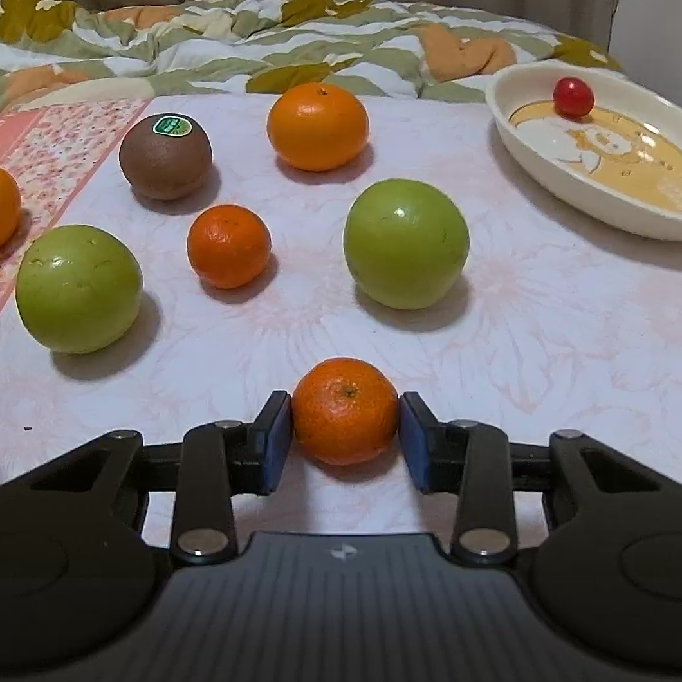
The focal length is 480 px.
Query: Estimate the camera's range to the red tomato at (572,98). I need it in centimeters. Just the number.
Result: 31.3
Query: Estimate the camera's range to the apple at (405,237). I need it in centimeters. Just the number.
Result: 17.9
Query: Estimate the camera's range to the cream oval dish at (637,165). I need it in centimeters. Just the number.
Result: 28.7
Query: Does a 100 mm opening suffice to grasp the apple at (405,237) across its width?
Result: yes
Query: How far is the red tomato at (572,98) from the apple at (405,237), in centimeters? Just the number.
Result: 23.7
